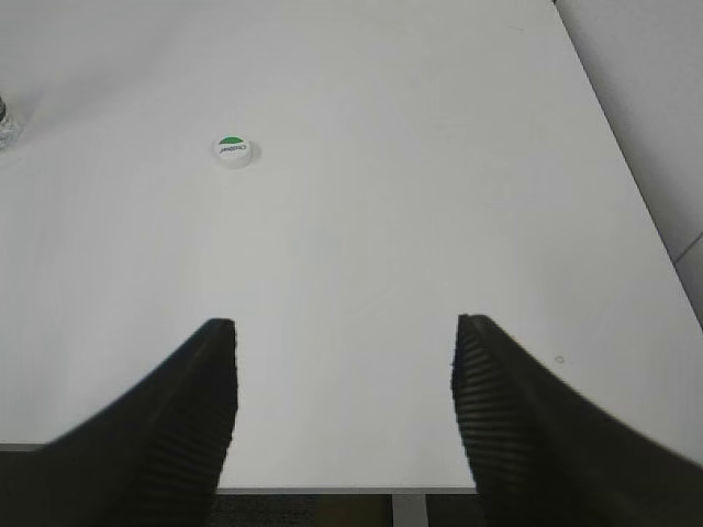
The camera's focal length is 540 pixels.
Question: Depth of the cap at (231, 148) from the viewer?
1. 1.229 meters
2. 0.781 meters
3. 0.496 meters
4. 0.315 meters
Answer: 3

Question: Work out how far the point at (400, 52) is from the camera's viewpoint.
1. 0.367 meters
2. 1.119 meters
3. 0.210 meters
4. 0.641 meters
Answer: 4

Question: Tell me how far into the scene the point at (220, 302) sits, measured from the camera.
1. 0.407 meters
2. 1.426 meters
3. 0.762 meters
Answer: 1

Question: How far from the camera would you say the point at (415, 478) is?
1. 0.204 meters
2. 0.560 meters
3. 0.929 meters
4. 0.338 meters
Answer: 4

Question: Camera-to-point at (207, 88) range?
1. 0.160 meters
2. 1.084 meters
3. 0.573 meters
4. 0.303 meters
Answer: 3

